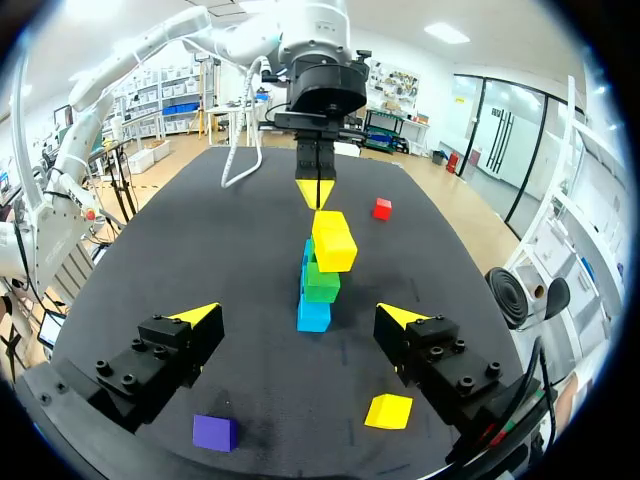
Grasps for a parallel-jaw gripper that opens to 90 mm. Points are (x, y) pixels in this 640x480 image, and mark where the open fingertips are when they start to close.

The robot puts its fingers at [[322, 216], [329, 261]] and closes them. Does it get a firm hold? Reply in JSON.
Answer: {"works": false, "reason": "finger_hits_object"}

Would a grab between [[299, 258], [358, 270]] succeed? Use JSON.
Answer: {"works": true}

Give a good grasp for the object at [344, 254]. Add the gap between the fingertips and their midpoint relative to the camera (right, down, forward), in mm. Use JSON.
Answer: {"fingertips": [[297, 259], [359, 269]], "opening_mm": 63, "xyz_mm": [23, 32, 207]}

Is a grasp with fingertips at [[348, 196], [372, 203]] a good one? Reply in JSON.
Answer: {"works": false, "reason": "misses"}

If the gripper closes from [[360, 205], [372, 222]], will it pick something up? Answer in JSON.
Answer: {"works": false, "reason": "misses"}

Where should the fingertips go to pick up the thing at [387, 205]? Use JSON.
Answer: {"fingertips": [[368, 209], [393, 215]]}

